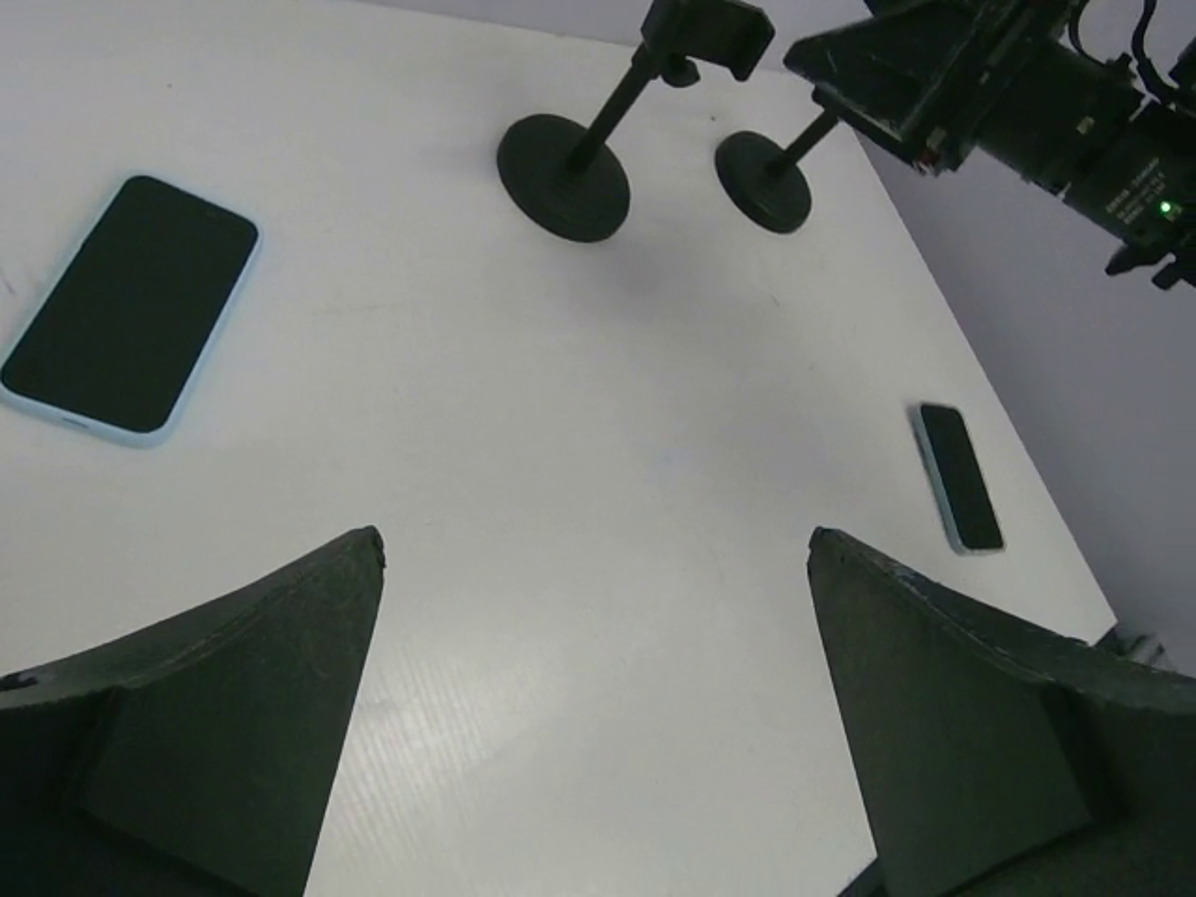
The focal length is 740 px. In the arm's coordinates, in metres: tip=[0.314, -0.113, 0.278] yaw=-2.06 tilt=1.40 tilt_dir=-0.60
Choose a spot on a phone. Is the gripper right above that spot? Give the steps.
Phone: at (105, 363)
Going straight down, the gripper lands at: (319, 715)
Gap right in the picture ≈ -0.128 m
Gap up in the picture ≈ 0.148 m
Picture right, in the arm's axes = (cos(yaw), sin(yaw)) = (cos(-2.06), sin(-2.06)) = (-0.470, -0.883)
Picture up, in the arm's axes = (-sin(yaw), cos(yaw)) = (0.883, -0.470)
Move = gap right * picture right + gap up * picture up = -0.128 * (-0.470, -0.883) + 0.148 * (0.883, -0.470) = (0.191, 0.043) m
Goal = tip + move = (0.314, -0.113) + (0.191, 0.043) = (0.505, -0.070) m
Length of the move = sqrt(0.191^2 + 0.043^2) = 0.196 m
Lined up (within 0.02 m)? 0.196 >= 0.02, so no
